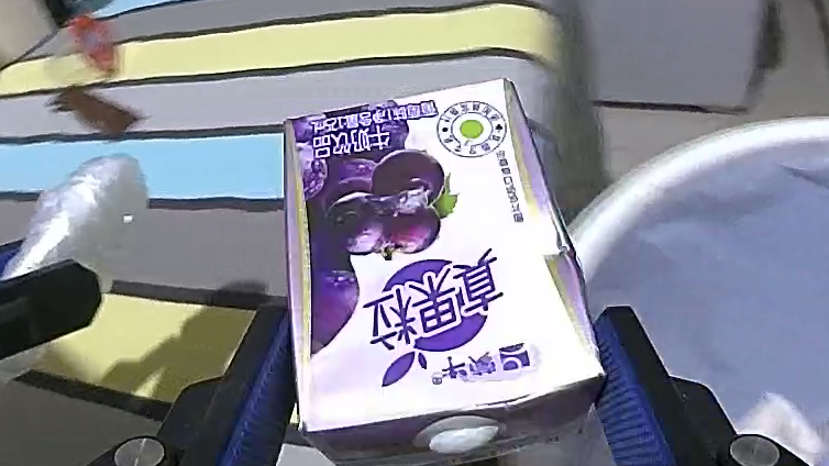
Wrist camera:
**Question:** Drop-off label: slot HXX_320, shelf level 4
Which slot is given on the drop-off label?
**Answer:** The slot is HXX_320.

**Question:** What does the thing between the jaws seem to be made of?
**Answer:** It looks like it is made of coated paperboard.

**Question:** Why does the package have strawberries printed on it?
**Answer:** The fruit printed on it isn't strawberries but dark purple, grape-like fruit.

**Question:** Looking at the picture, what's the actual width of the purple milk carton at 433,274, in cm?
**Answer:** It's about 4.9 centimeters across.

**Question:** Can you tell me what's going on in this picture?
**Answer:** A gripper with blue-lined black jaws is holding a white and purple drink carton upside down above a striped surface, with a white-rimmed round object off to the right.

